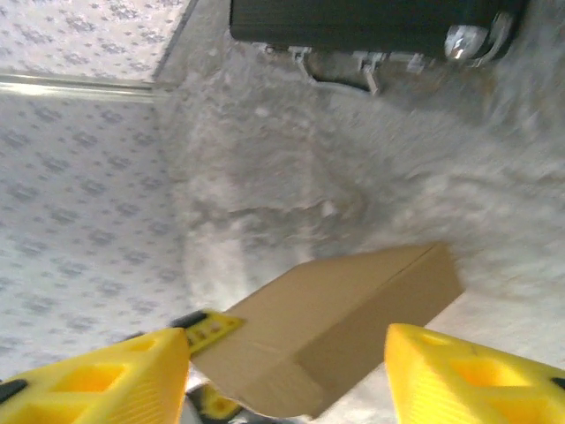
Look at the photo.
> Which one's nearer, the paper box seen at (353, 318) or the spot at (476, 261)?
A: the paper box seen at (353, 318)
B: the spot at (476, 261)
A
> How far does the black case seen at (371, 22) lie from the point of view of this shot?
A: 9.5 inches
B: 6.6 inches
A
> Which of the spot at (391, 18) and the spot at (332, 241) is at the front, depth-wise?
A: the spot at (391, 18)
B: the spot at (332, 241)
A
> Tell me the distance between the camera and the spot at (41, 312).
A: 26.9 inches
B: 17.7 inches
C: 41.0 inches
A
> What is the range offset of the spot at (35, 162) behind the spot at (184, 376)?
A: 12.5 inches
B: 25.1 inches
B
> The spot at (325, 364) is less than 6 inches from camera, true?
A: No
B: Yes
A
